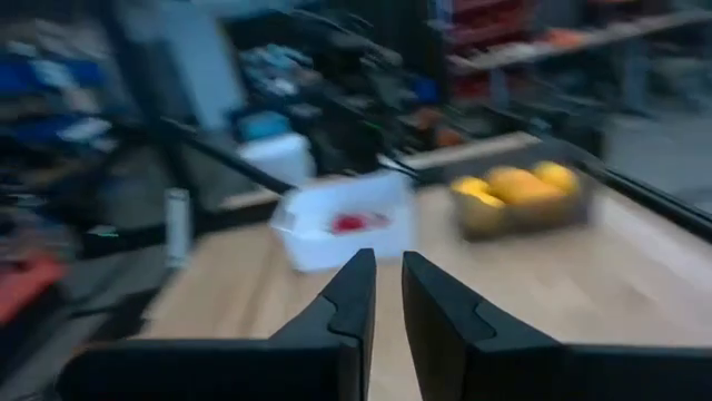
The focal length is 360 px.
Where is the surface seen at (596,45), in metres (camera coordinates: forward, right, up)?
(2.996, 2.003, 1.326)

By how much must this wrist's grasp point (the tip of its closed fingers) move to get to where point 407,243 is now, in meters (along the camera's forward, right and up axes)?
(0.395, 0.059, -0.037)

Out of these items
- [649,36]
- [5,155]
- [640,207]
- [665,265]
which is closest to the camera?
[665,265]

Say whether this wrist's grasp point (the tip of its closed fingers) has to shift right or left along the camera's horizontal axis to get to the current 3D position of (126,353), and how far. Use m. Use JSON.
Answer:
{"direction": "left", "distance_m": 0.033}

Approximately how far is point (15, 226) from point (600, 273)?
3262 mm

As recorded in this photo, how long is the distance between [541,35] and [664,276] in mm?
3389

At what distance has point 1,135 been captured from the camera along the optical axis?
8.279 feet

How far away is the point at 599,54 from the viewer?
9.953ft

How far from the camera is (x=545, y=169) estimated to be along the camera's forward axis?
542mm

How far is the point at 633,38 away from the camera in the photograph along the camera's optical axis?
2958 millimetres

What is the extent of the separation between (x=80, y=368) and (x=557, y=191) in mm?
529

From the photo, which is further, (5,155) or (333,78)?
(5,155)

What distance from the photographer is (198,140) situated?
0.669 m

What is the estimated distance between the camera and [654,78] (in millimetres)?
3085

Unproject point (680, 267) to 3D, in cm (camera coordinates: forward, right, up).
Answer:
(38.2, 34.4, -6.8)

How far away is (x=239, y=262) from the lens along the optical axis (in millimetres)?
602

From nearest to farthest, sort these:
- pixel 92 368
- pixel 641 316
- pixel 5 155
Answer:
1. pixel 92 368
2. pixel 641 316
3. pixel 5 155

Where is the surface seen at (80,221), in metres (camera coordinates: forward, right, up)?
(0.755, -0.584, -0.037)

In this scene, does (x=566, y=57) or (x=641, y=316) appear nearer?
(x=641, y=316)

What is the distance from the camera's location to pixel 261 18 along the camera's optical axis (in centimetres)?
336.3

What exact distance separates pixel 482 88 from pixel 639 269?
3.114 meters

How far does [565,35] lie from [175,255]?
3513mm

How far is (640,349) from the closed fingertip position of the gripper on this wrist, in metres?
0.075

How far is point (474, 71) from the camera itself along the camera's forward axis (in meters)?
3.137

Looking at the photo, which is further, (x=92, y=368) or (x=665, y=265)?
(x=665, y=265)

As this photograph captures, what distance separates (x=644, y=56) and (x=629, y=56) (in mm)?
128

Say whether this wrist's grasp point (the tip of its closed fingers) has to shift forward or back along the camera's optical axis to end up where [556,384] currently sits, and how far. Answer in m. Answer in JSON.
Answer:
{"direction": "back", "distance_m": 0.070}
